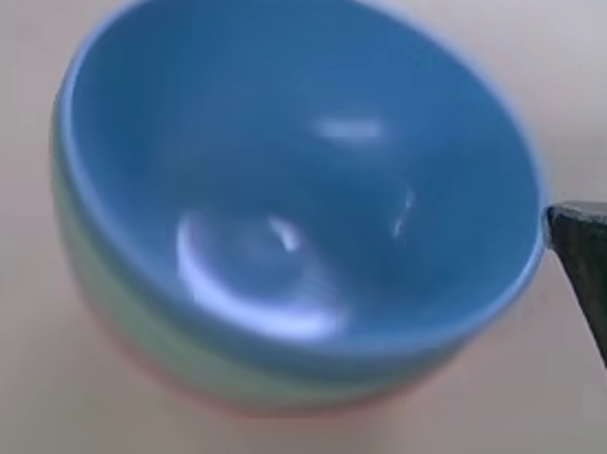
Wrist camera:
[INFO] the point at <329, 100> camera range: 10.4 inches
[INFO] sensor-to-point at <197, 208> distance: 10.3 inches
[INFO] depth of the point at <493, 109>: 9.8 inches
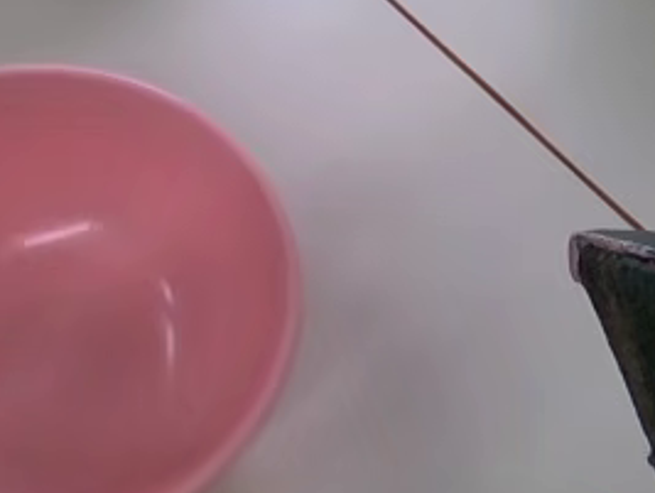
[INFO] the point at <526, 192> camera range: 12.9 inches
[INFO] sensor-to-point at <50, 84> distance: 10.1 inches
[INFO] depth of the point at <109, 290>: 10.5 inches
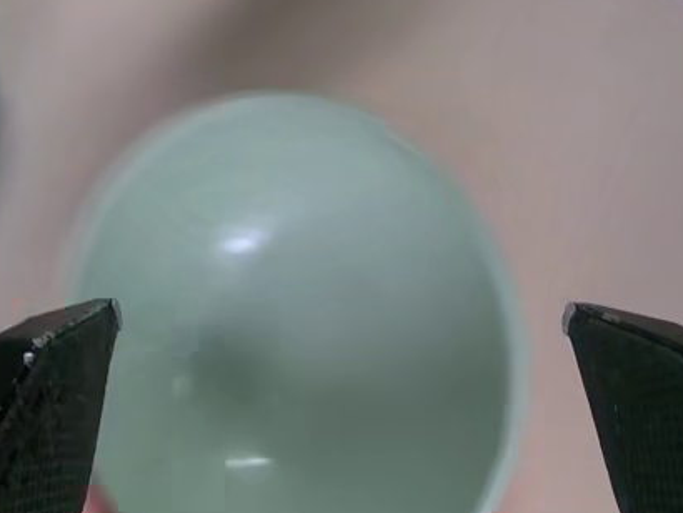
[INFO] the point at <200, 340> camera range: 8.0 inches
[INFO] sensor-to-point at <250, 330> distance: 8.1 inches
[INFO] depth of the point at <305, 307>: 8.0 inches
